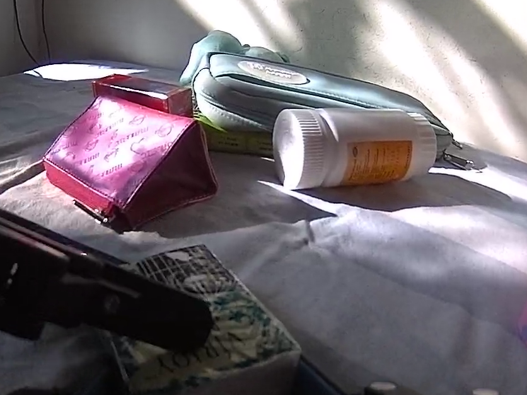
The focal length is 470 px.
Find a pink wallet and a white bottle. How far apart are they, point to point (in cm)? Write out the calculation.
Pink wallet: at (127, 162), depth ≈ 25.8 cm
White bottle: at (319, 147), depth ≈ 26.6 cm
Offset across the image ≈ 11.1 cm
Depth offset = 26.6 − 25.8 = 0.8 cm
Total distance = √(offset across the image² + depth offset²) = √(11.1² + 0.8²) = 11.1 cm
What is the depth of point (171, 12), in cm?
60.6
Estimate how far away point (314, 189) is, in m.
0.29
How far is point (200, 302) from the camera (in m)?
0.13
